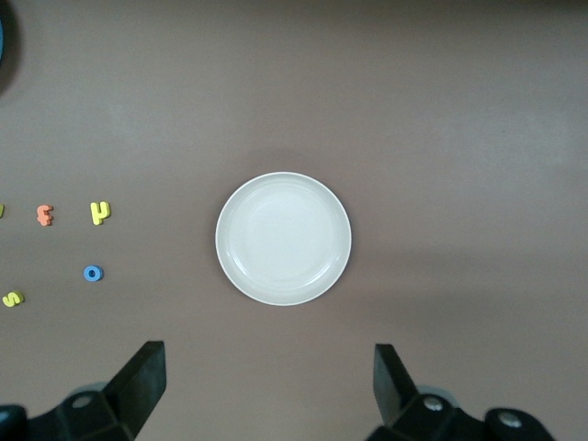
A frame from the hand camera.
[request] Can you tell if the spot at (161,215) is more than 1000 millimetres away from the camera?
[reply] No.
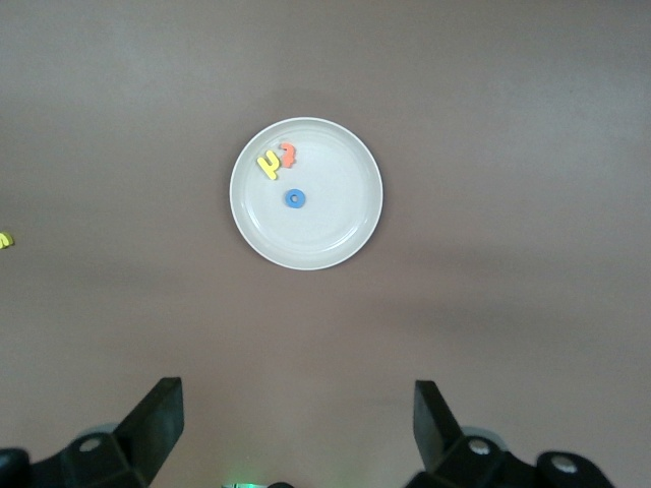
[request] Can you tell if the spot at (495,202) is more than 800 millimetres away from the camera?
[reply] No.
